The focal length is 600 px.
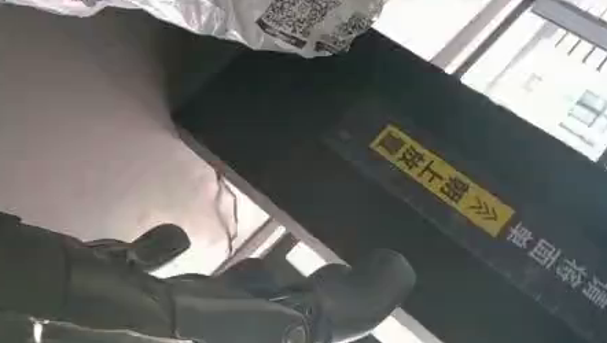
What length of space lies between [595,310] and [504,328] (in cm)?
4.4

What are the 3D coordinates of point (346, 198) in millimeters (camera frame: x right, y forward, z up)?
(24, 347, -15)

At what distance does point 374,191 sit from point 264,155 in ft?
0.23

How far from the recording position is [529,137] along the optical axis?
13.73 inches

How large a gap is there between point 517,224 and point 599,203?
0.04 m

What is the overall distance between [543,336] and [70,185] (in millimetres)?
276

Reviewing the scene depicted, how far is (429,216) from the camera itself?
0.34 metres

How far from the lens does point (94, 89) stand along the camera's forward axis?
31.2 centimetres

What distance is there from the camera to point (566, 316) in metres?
0.31

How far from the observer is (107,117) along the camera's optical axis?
340 millimetres

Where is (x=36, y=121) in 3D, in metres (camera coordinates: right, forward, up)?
(-0.137, 0.293, 0.026)

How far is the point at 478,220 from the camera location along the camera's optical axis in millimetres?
332

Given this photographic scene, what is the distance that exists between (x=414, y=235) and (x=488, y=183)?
0.05m

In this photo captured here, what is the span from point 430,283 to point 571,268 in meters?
0.07

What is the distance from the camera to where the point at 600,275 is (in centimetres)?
31.4

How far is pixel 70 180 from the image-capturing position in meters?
0.36

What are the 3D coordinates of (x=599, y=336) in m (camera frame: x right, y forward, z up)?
(0.141, 0.303, -0.079)

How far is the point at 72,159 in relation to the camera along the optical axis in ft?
1.12
